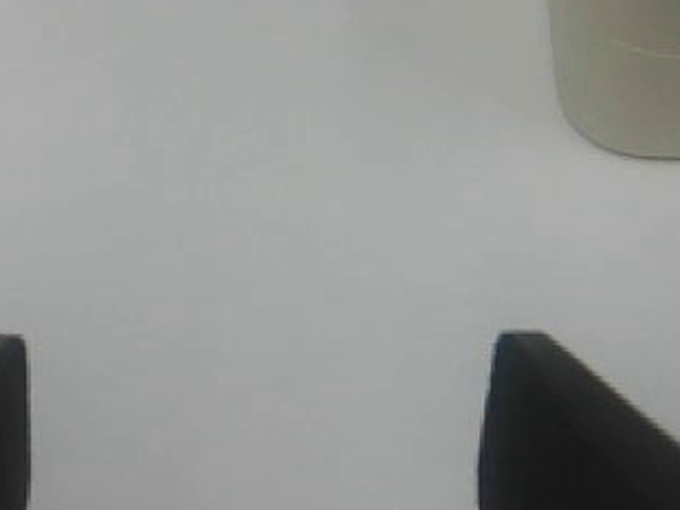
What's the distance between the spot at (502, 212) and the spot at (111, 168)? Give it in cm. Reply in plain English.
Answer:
Going straight from the spot at (502, 212) to the spot at (111, 168) covers 15.8 cm.
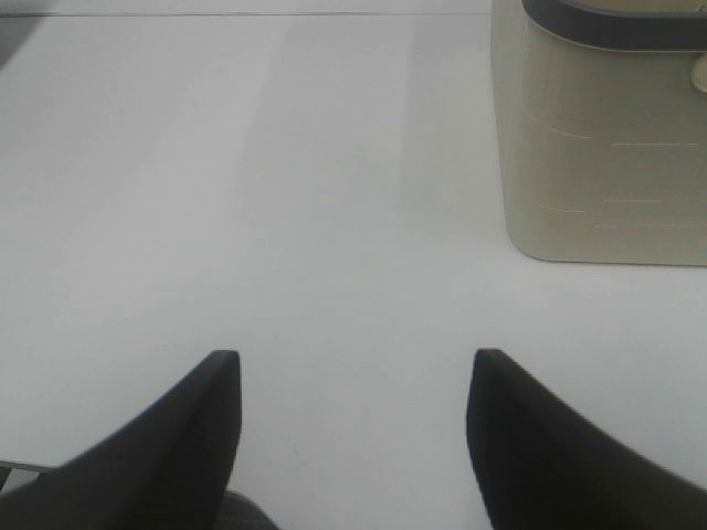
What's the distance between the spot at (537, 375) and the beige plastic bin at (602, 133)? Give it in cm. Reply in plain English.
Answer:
Going straight from the spot at (537, 375) to the beige plastic bin at (602, 133) covers 16.5 cm.
